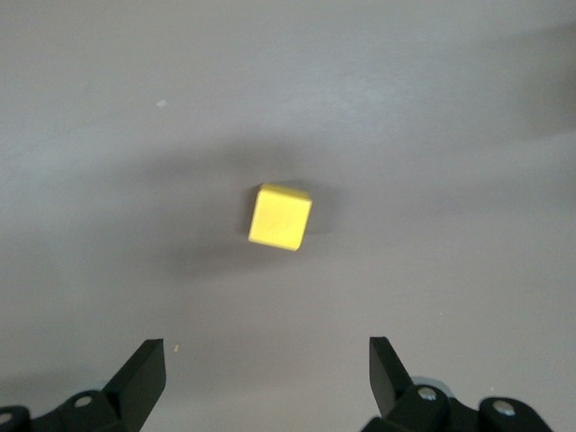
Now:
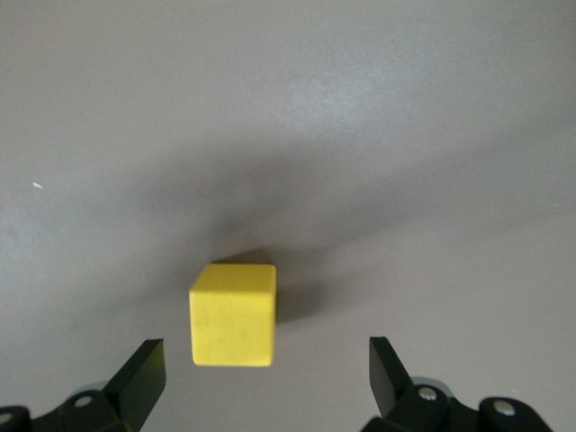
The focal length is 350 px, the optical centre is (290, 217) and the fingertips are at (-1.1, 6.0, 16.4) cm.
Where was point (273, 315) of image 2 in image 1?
[307, 217]
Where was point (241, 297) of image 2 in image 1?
[292, 200]
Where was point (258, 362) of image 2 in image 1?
[291, 245]
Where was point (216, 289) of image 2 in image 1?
[277, 191]
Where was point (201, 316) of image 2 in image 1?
[263, 207]
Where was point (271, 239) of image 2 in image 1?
[310, 175]
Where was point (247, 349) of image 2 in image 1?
[287, 234]
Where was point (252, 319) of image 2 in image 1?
[295, 215]
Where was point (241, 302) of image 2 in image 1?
[291, 203]
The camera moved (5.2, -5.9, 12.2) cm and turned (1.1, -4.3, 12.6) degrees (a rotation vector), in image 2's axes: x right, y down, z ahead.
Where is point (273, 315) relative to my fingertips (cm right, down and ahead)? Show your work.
Same point in image 1: (307, 217)
Lens distortion: small
With the camera's turn undone = (307, 217) rotated by (-1.1, 4.3, -12.6) degrees = (334, 217)
Shift in y = 217 - 315 = -98 px
Pixels from centre = 217 - 217 = 0 px
Depth = (focal length × move down - pixels from centre × move ahead) / shift = (350 × (-5.9) - 0 × 12.2) / (-98) = (-2065 - 0) / (-98) = -2065 / (-98) = 21.1 cm
Right of the camera = (x - centre x) × depth / focal length = (273 - 290) × 21.1 / 350 = -1.0 cm
Down from the camera = (y - centre y) × depth / focal length = (315 - 217) × 21.1 / 350 = 5.9 cm
Offset = (right, down, depth) - fingertips = (-1.0, 5.9, 21.1) - (-1.1, 6.0, 16.4) = (0.1, -0.1, 4.7) cm
Would the fingertips close on that exact spot? no
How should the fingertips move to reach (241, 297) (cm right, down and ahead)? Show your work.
Same point in image 1: (292, 200)
Lens distortion: small
With the camera's turn undone = (292, 200) rotated by (-1.1, 4.3, -12.6) degrees = (315, 204)
Shift in y = 204 - 297 = -93 px
Pixels from centre = 204 - 217 = -13 px
Depth = (focal length × move down - pixels from centre × move ahead) / shift = (350 × (-5.9) - (-13) × 12.2) / (-93) = (-2065 - (-158.6)) / (-93) = -1906.4 / (-93) = 20.5 cm
Right of the camera = (x - centre x) × depth / focal length = (241 - 290) × 20.5 / 350 = -2.9 cm
Down from the camera = (y - centre y) × depth / focal length = (297 - 217) × 20.5 / 350 = 4.7 cm
Offset = (right, down, depth) - fingertips = (-2.9, 4.7, 20.5) - (-1.1, 6.0, 16.4) = (-1.8, -1.3, 4.1) cm
Would the fingertips close on that exact spot? no
